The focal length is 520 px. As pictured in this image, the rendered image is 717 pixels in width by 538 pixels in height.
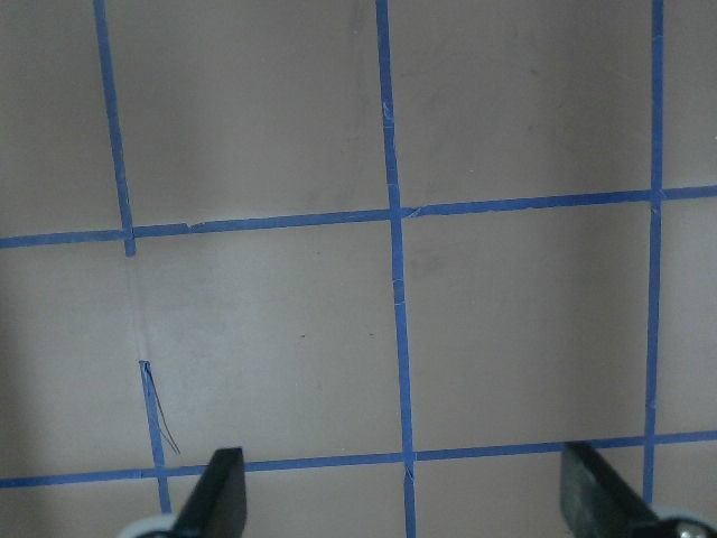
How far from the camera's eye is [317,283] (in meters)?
0.49

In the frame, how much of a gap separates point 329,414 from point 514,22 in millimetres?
397

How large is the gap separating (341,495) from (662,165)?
440mm

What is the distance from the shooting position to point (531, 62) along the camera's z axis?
17.93 inches

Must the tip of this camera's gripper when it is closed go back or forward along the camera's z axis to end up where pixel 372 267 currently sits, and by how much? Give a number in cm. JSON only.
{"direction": "forward", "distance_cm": 32.4}

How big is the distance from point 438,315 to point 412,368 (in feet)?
0.19

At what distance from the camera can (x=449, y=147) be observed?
0.47 metres

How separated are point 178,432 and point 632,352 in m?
0.45

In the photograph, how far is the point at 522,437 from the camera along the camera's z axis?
51.2cm

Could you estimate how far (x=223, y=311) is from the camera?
490mm

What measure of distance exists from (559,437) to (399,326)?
19.6 cm

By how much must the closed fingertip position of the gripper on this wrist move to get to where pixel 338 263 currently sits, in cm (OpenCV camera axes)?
(-3.5, -6.1, 32.4)

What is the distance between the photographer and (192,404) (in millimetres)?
504

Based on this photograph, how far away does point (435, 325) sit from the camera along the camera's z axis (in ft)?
1.62

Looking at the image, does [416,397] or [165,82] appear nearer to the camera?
[165,82]

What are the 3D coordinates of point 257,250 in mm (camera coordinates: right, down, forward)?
(-100, -14, 481)

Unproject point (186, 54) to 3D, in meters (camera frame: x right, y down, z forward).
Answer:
(-0.157, -0.185, 0.453)

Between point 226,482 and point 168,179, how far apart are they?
39.5 cm

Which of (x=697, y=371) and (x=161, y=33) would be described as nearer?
(x=161, y=33)

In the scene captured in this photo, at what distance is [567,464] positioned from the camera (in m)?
0.14

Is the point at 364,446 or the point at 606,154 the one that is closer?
the point at 606,154

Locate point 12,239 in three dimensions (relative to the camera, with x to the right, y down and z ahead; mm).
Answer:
(-327, -24, 478)

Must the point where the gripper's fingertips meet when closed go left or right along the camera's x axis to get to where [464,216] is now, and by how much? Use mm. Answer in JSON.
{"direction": "right", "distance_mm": 80}

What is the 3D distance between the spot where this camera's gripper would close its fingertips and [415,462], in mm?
383

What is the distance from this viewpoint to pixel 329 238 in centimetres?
48.0
